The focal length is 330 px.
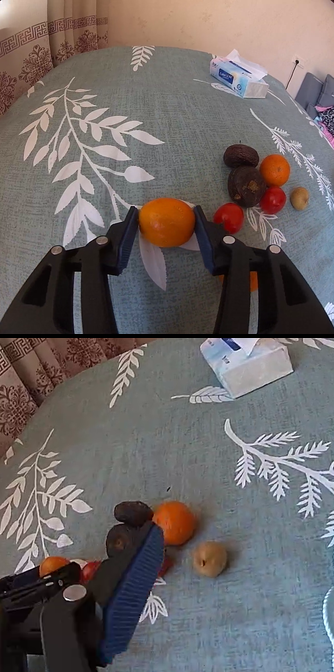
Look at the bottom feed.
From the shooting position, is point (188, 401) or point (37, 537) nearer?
point (37, 537)

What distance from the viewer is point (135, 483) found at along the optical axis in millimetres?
386

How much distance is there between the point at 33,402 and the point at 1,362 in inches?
5.29

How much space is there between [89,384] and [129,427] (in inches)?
9.57

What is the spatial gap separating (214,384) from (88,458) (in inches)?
8.42

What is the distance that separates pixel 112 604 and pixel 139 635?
18.9cm

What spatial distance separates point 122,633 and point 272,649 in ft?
0.494

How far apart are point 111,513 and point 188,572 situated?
0.134 meters

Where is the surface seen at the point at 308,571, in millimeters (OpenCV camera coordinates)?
(100, 52, 221)

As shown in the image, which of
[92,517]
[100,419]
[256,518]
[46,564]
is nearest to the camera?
[256,518]

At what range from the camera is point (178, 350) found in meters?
0.543

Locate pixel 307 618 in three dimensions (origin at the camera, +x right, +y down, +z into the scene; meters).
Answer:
(0.090, 0.081, 0.200)

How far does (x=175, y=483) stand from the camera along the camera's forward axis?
1.162ft

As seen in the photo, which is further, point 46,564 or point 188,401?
point 188,401

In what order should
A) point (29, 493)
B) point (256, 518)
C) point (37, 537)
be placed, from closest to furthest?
point (256, 518) < point (37, 537) < point (29, 493)

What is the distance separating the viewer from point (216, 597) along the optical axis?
24.8 cm

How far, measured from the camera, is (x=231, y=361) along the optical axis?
0.370m

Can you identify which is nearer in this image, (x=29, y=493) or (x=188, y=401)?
(x=188, y=401)

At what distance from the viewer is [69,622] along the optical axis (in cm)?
8.1

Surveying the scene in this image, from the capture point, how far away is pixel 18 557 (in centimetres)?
40.3

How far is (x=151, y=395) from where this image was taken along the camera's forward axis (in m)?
0.509

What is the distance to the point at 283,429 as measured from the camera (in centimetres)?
32.4

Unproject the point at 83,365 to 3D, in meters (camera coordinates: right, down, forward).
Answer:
(-0.277, -0.407, 0.924)
